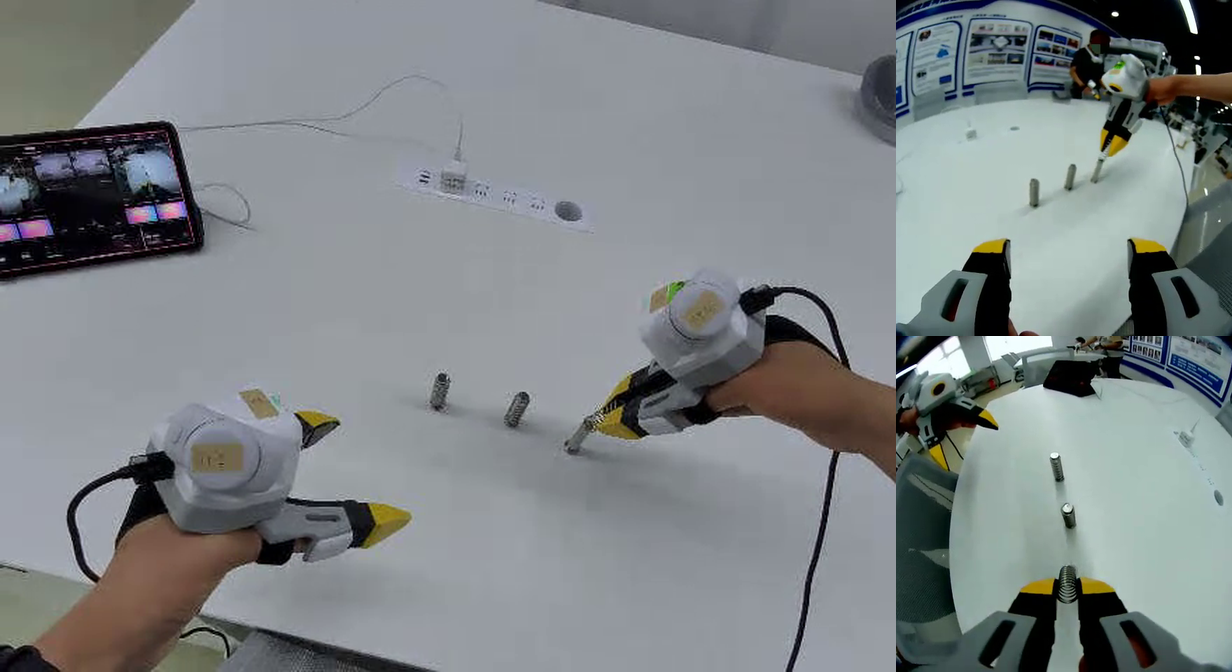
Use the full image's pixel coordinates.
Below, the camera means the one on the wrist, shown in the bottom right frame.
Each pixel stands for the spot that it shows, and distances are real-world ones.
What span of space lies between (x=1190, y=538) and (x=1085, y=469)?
225 mm

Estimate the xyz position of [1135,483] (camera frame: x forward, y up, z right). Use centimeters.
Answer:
(23.2, 3.7, 12.2)

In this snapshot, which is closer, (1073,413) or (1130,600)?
(1130,600)

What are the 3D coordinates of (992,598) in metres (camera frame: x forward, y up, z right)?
(0.172, -0.144, -0.112)

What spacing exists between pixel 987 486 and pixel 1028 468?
0.090 m

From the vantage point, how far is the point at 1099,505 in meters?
0.221

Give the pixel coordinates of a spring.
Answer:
(1067, 581)

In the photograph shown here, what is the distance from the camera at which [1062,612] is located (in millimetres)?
159

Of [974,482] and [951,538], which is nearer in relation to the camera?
[951,538]

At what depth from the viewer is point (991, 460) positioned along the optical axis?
0.971 feet

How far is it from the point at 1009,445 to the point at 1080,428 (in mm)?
171

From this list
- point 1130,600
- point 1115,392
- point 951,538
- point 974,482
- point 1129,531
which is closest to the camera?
point 1130,600

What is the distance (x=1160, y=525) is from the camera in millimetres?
194

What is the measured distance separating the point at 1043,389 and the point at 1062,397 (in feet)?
0.468

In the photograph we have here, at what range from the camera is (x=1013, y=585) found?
18.1 centimetres

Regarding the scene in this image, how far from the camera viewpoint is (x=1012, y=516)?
22.9 centimetres

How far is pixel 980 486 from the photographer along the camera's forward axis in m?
0.267

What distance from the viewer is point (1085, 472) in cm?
25.0
